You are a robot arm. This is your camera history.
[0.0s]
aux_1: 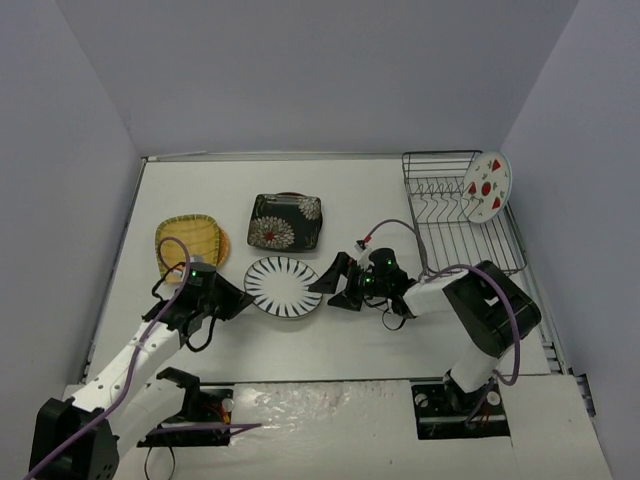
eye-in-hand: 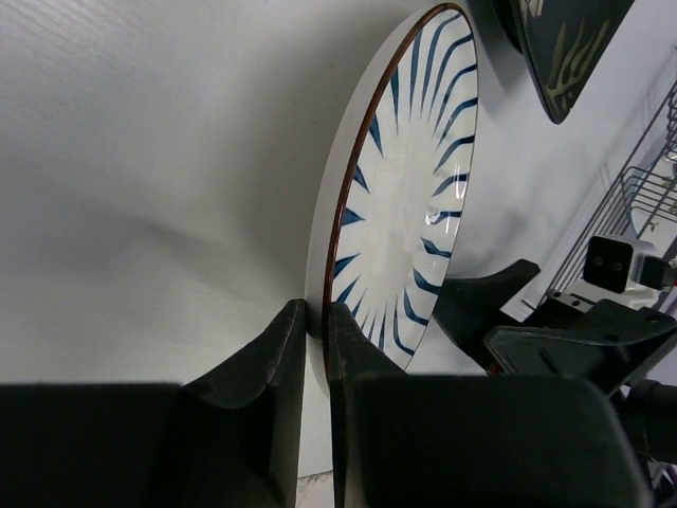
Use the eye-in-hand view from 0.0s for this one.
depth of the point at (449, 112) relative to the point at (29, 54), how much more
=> 115 millimetres
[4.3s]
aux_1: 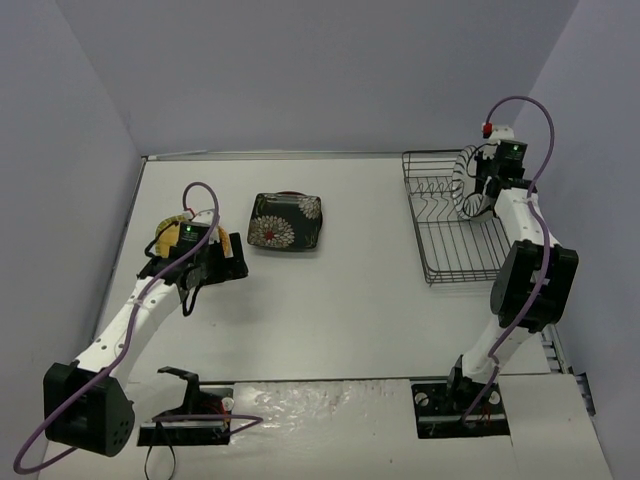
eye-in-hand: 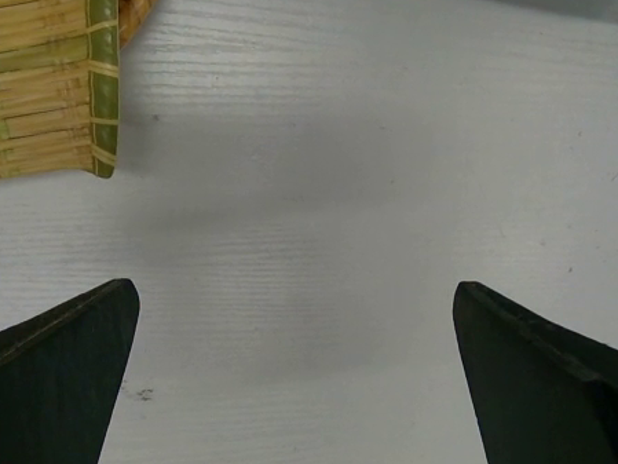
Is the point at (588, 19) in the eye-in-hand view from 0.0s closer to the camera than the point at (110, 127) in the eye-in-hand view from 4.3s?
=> No
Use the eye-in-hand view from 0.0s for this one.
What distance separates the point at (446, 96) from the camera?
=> 223 millimetres
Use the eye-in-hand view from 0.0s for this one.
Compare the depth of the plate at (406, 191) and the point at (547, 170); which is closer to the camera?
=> The plate at (406, 191)
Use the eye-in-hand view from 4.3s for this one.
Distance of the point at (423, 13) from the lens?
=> 242 millimetres
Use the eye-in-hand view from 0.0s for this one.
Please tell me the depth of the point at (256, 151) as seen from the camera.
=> 181 millimetres
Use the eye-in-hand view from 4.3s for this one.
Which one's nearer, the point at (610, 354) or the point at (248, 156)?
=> The point at (610, 354)
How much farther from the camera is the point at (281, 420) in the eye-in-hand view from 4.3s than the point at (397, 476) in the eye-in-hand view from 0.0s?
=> 242 millimetres
